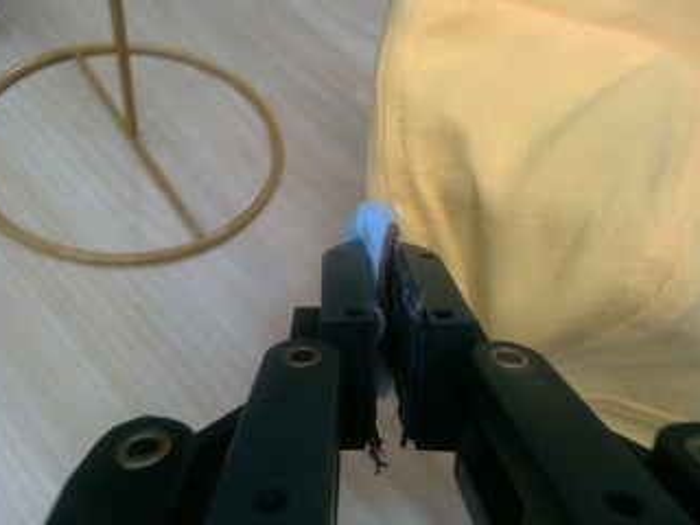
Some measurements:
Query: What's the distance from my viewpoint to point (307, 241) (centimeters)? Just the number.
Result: 24.8
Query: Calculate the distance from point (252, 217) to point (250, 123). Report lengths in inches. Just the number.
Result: 2.8
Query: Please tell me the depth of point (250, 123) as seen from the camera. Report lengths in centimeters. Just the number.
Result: 28.2
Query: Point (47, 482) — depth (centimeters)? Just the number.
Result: 16.4
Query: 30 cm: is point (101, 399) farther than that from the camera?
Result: no
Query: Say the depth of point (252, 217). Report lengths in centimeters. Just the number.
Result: 24.6
